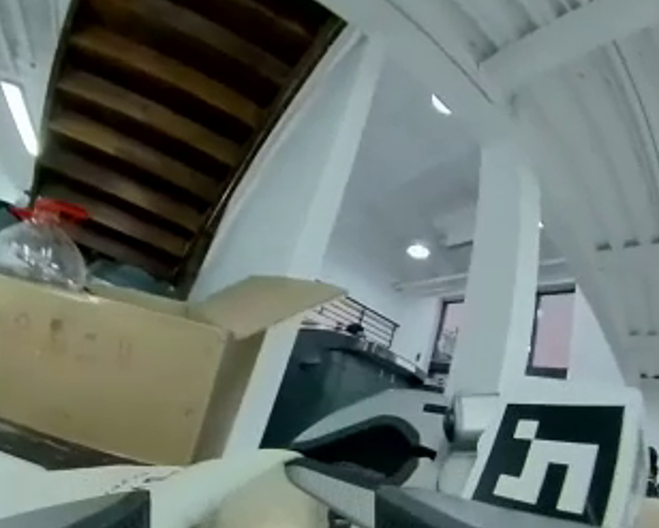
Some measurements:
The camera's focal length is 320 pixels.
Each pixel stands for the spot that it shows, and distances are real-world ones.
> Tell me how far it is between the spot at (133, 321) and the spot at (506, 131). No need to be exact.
Around 198 cm
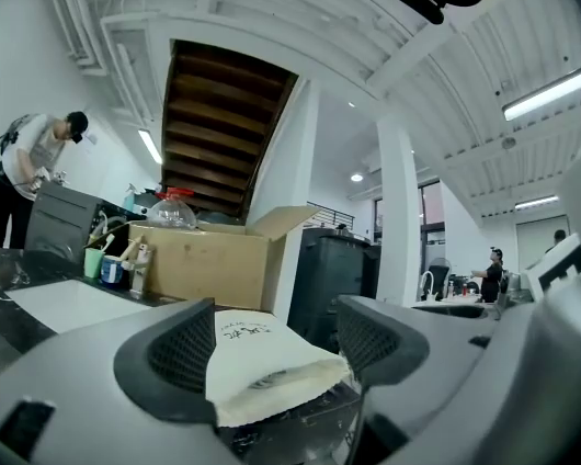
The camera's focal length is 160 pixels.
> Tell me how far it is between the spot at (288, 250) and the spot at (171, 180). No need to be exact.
Around 219 cm
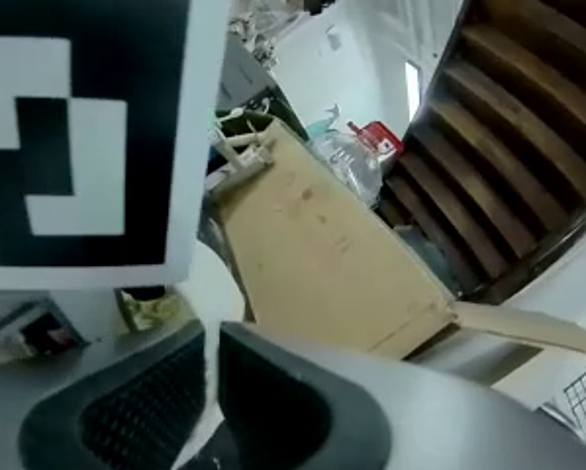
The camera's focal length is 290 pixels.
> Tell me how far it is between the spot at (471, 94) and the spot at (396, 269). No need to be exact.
Around 186 cm
